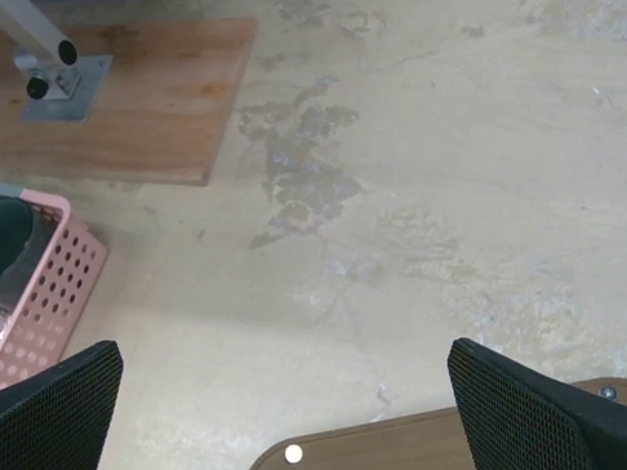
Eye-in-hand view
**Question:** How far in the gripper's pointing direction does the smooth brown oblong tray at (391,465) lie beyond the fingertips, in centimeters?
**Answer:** 8

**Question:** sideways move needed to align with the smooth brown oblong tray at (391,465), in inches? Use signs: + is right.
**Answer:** 3

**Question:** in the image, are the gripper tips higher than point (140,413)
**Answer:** yes

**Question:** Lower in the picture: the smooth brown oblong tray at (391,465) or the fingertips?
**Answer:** the smooth brown oblong tray at (391,465)

